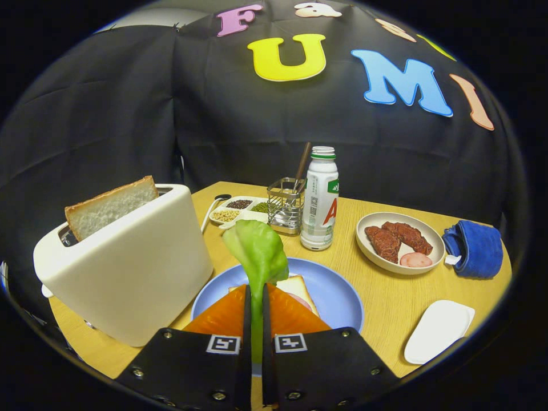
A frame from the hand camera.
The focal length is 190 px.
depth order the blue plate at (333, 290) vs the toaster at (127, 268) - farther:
the blue plate
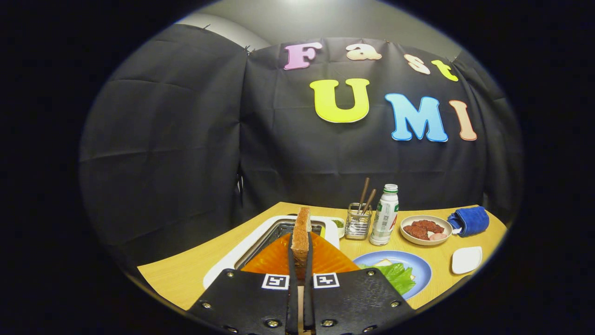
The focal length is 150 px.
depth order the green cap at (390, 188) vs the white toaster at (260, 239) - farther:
the green cap
